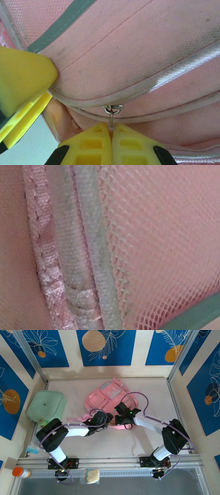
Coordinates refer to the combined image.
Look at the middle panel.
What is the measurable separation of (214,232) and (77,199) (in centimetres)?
6.0

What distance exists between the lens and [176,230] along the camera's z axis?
3.59 inches

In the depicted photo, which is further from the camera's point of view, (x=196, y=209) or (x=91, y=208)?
(x=196, y=209)

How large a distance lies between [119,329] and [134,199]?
32 mm

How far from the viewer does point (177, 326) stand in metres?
0.090

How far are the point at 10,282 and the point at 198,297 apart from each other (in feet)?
0.203

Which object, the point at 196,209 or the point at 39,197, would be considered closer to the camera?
the point at 39,197

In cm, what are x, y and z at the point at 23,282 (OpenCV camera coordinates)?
(-2.1, 0.9, 7.5)

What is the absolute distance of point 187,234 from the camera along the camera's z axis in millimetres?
95

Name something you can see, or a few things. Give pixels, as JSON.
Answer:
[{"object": "mesh pocket", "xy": [194, 208]}]

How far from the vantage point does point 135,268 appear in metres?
0.079

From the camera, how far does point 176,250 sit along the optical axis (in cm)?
9.2

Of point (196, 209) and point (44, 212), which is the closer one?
point (44, 212)

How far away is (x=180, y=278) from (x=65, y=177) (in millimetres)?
48

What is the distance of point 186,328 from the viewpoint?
3.65 inches

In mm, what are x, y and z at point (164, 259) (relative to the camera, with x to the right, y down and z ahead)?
(16, 4, 88)

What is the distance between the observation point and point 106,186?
0.228 feet

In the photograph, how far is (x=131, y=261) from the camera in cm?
7.8
